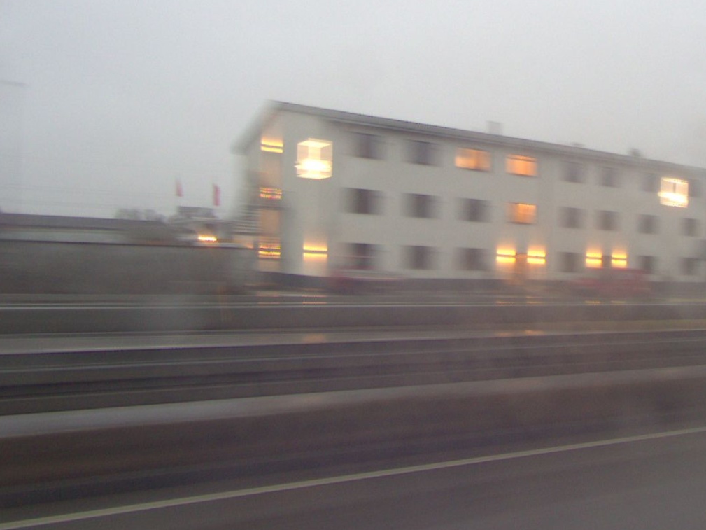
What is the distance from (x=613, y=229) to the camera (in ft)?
152

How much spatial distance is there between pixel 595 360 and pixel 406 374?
2.33 metres

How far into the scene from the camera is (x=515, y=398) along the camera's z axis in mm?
7447

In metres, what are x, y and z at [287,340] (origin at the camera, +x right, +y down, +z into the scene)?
(-0.61, 0.70, 6.76)

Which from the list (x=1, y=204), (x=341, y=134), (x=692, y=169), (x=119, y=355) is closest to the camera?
(x=119, y=355)

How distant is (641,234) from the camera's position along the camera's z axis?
47750 millimetres

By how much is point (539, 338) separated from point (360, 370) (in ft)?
6.85

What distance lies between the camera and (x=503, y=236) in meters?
42.3

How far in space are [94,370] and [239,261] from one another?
86.7 feet

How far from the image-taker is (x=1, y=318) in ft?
17.7

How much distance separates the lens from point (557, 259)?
44.2 m

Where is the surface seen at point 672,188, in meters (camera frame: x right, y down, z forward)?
(23.88, -5.55, 48.95)

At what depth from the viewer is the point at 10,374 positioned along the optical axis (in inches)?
207

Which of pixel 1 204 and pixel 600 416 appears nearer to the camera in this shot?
pixel 600 416

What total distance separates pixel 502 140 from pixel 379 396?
1453 inches

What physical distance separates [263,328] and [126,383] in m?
1.27

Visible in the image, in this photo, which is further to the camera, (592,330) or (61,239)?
(61,239)

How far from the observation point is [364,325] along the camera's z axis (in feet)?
21.8

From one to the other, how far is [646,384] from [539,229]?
1433 inches

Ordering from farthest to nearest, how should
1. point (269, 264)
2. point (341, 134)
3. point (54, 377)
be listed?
point (269, 264), point (341, 134), point (54, 377)

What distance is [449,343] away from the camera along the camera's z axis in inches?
278

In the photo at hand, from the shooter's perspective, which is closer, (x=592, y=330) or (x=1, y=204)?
(x=592, y=330)

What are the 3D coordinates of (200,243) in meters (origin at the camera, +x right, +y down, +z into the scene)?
(-6.42, -0.89, 30.88)
